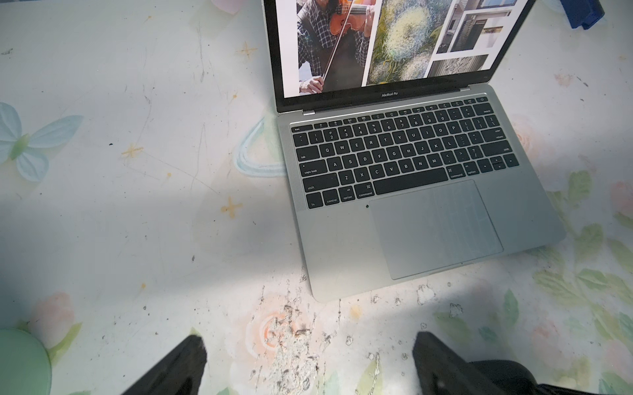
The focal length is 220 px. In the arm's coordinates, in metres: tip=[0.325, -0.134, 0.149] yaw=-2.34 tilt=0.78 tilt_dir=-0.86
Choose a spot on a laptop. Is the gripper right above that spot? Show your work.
Laptop: at (339, 246)
Where the gripper would land: (298, 307)
Error right in the image ≈ 0.044 m
Error up in the image ≈ 0.058 m
Image right, in the arm's axes = (cos(yaw), sin(yaw)) = (cos(-2.34), sin(-2.34)) = (-0.696, -0.718)
Image up, in the arm's axes = (-sin(yaw), cos(yaw)) = (0.718, -0.696)
Move = error right · image right + error up · image up = 0.044 · (-0.696, -0.718) + 0.058 · (0.718, -0.696) = (0.011, -0.072) m
Goal = tip + move = (0.325, -0.134) + (0.011, -0.072) = (0.336, -0.206) m
Distance to move = √(0.011² + (-0.072)²) = 0.073 m
Lined up (within 0.02 m)? 0.073 ≥ 0.02, so no
